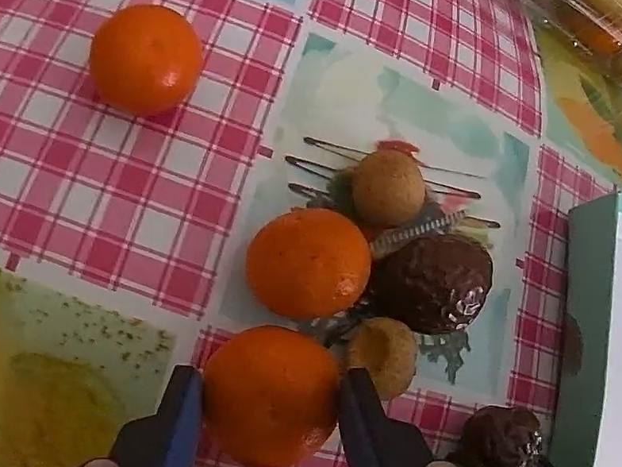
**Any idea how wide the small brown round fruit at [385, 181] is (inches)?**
Something like 1.0 inches.

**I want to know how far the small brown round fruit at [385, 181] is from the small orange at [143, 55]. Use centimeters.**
That's roughly 8.4 centimeters.

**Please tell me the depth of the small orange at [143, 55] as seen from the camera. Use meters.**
Somewhere near 0.131 meters.

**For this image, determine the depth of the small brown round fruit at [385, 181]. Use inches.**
6.0 inches.

